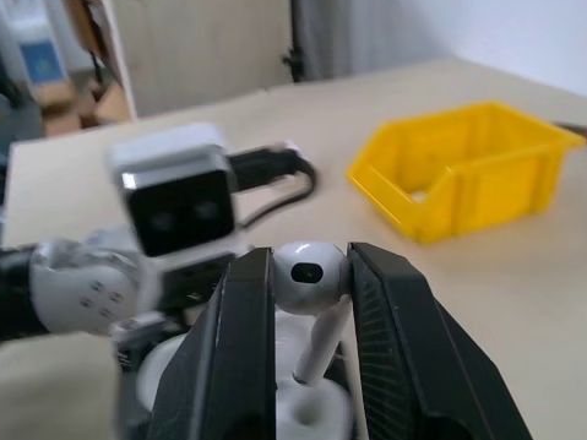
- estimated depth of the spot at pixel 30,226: 50.3 cm
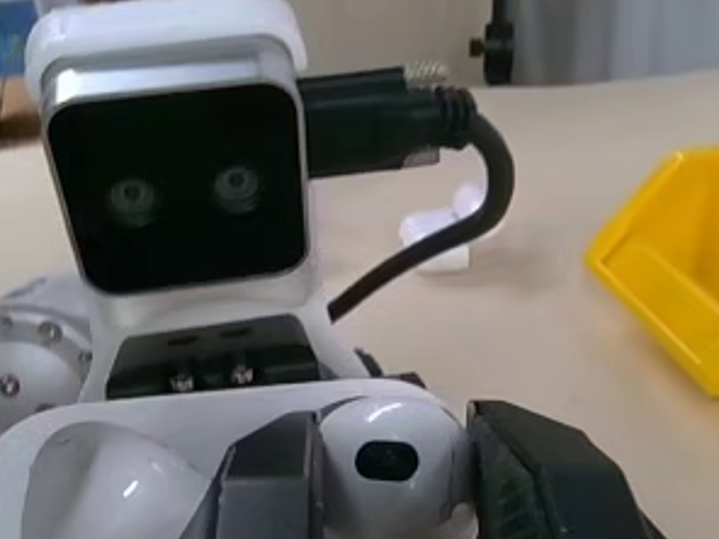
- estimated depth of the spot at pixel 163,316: 17.0 cm
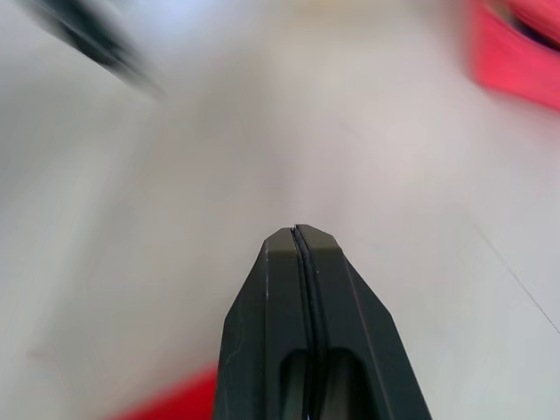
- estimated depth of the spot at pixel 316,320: 6.0 cm
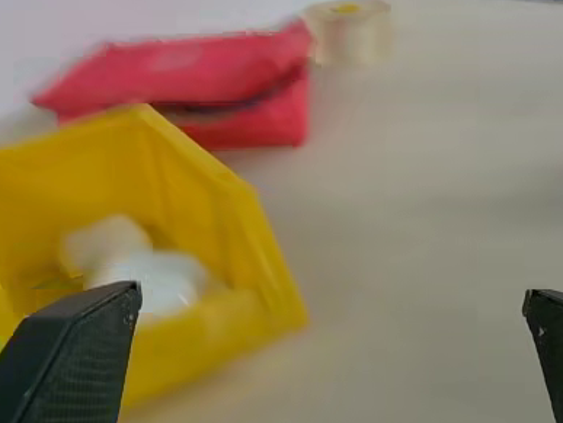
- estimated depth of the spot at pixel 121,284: 9.7 cm
